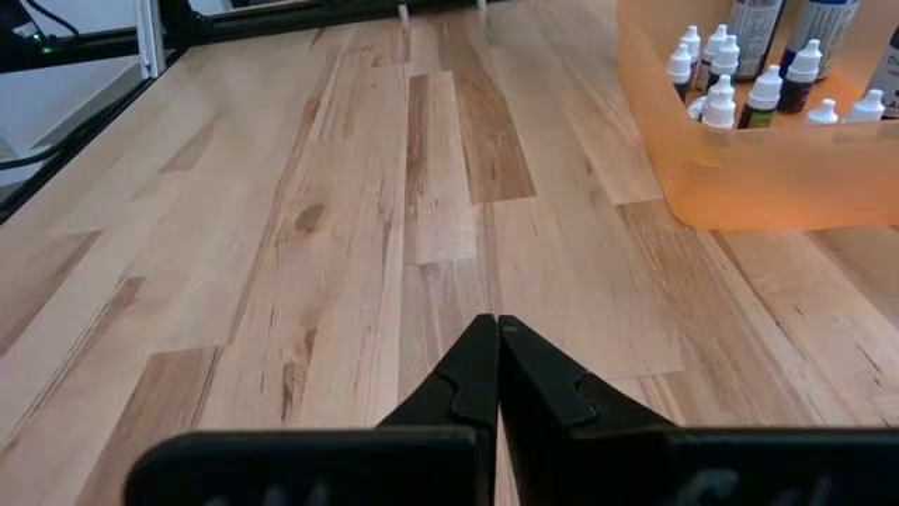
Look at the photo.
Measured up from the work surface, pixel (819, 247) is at 0.000 m.
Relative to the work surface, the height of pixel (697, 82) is 0.018 m.
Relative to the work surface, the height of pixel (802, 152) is 0.051 m.
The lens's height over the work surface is 0.182 m.
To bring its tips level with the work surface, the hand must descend 0.094 m.
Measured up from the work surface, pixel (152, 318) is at 0.000 m.
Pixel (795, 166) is 0.043 m above the work surface.
